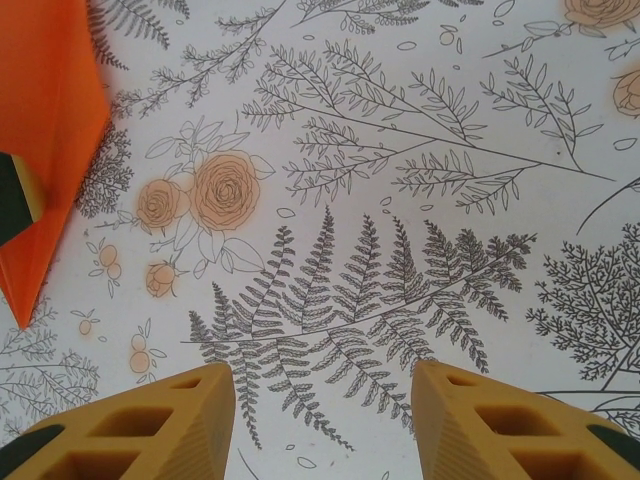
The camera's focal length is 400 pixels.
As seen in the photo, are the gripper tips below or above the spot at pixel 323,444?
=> In the photo, the gripper tips are above the spot at pixel 323,444.
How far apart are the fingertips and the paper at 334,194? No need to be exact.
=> I estimate 4in.
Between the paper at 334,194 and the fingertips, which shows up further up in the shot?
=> In the shot, the paper at 334,194 appears further up.
